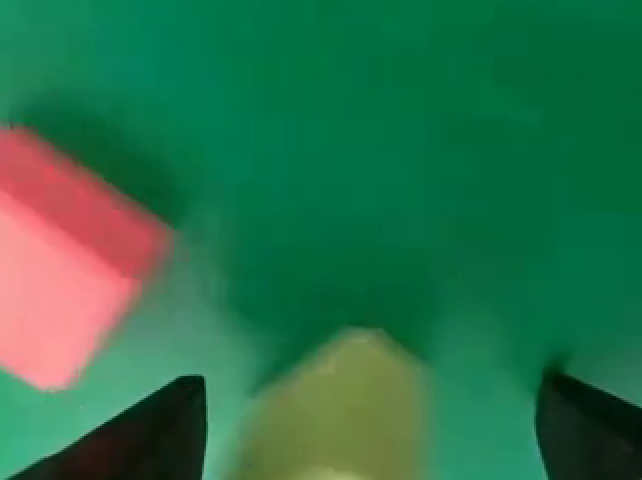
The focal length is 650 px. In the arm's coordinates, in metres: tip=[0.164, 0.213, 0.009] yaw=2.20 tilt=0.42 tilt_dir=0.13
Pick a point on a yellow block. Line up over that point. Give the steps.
Yellow block: at (333, 451)
Going straight down, the gripper lands at: (367, 398)
Gap right in the picture ≈ -0.002 m
Gap up in the picture ≈ 0.010 m (measured in the arm's xy plane; from this camera angle, the point appears below the landing spot)
Picture right, in the arm's axes = (cos(yaw), sin(yaw)) = (cos(2.20), sin(2.20)) = (-0.589, 0.808)
Picture up, in the arm's axes = (-sin(yaw), cos(yaw)) = (-0.808, -0.589)
Move = gap right × picture right + gap up × picture up = -0.002 × (-0.589, 0.808) + 0.010 × (-0.808, -0.589) = (-0.007, -0.008) m
Target = tip + move = (0.164, 0.213) + (-0.007, -0.008) = (0.157, 0.205) m
Distance to move = √((-0.007)² + (-0.008)²) = 0.011 m
Already lined up (within 0.02 m)? 0.011 < 0.02, so yes
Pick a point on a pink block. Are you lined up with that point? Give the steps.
Pink block: at (25, 255)
Going straight down, the gripper lands at: (367, 398)
Gap right in the picture ≈ -0.051 m
Gap up in the picture ≈ 0.027 m
Picture right, in the arm's axes = (cos(yaw), sin(yaw)) = (cos(2.20), sin(2.20)) = (-0.589, 0.808)
Picture up, in the arm's axes = (-sin(yaw), cos(yaw)) = (-0.808, -0.589)
Move = gap right × picture right + gap up × picture up = -0.051 × (-0.589, 0.808) + 0.027 × (-0.808, -0.589) = (0.008, -0.057) m
Target = tip + move = (0.164, 0.213) + (0.008, -0.057) = (0.172, 0.156) m
Distance to move = √(0.008² + (-0.057)²) = 0.058 m
Lined up (within 0.02 m)? 0.058 ≥ 0.02, so no
